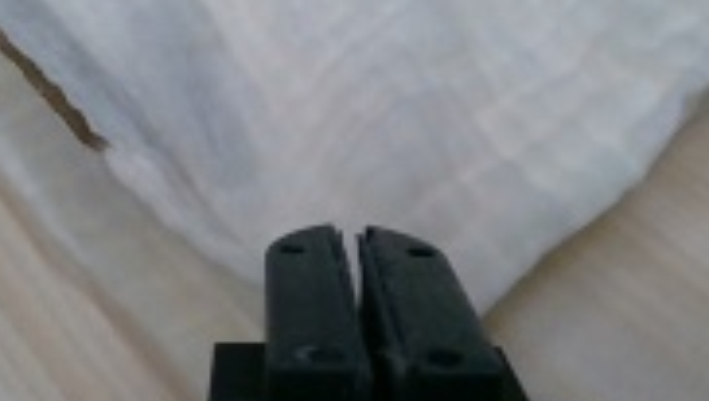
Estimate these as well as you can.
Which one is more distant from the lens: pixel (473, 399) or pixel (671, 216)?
pixel (671, 216)
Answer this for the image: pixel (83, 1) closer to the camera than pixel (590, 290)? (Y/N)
N
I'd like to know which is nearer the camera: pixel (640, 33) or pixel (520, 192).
pixel (520, 192)
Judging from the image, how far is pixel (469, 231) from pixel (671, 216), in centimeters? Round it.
approx. 4 cm
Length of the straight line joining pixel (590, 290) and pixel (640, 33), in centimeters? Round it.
approx. 5 cm
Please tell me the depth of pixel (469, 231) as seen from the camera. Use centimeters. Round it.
approx. 13 cm
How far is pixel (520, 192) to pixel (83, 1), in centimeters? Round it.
approx. 9 cm
